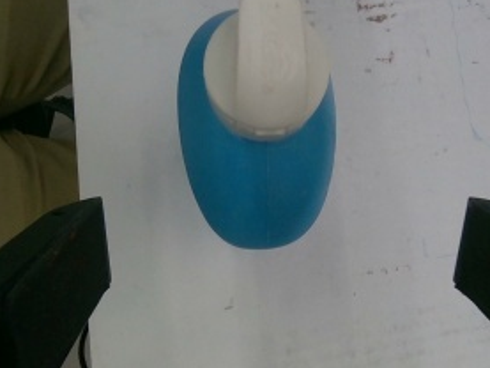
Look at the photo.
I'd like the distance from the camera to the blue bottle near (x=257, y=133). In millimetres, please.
The camera is 101 mm from the blue bottle near (x=257, y=133).
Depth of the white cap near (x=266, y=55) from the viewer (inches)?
3.6 in.
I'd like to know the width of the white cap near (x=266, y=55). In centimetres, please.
About 3.0 cm, judging by the image.
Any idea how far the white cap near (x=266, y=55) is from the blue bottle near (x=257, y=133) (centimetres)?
approx 2.0 cm
